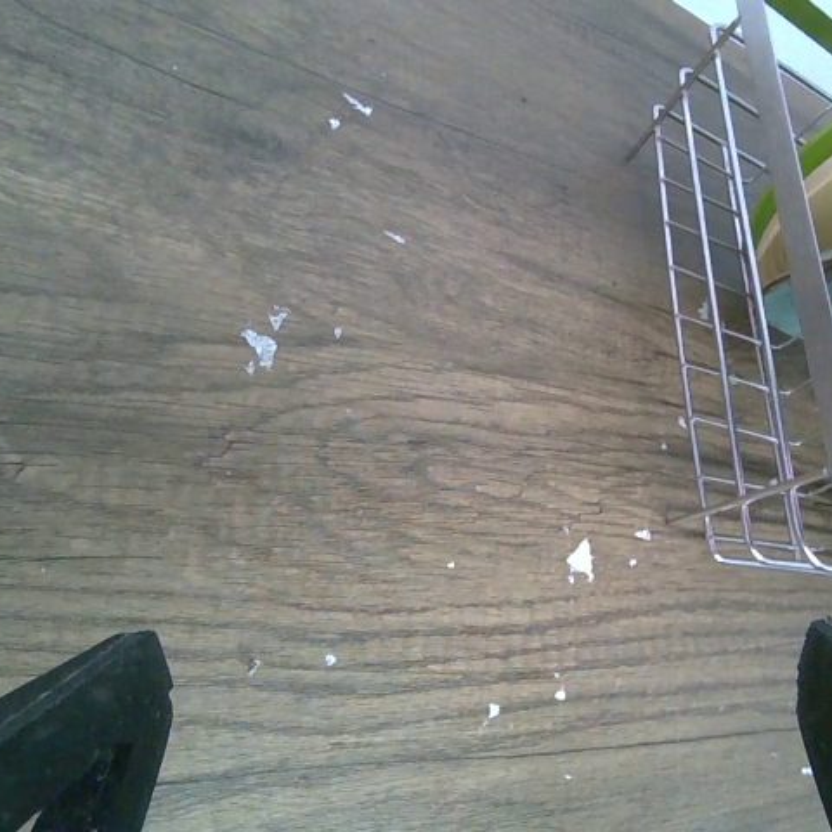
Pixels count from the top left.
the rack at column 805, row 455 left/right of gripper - Right.
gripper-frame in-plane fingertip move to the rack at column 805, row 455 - Right by 20.5 cm / down by 12.6 cm.
